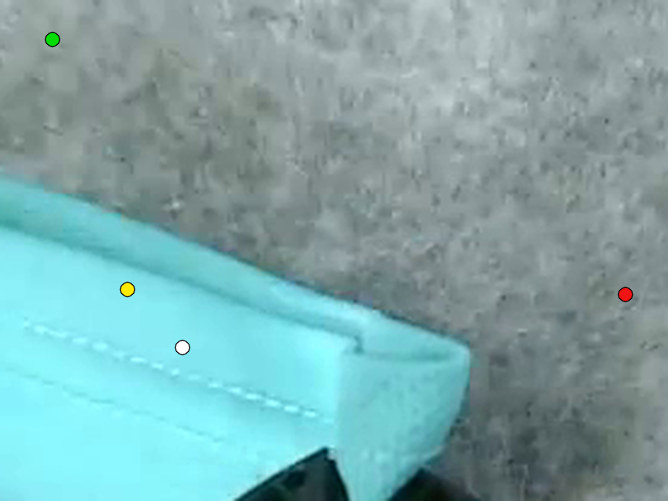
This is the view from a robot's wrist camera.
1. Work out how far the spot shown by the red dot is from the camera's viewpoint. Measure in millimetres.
166 mm
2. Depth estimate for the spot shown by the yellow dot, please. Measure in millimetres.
156 mm
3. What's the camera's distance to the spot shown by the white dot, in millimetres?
156 mm
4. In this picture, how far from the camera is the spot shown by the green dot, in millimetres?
169 mm
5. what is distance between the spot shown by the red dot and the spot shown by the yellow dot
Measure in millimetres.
74 mm
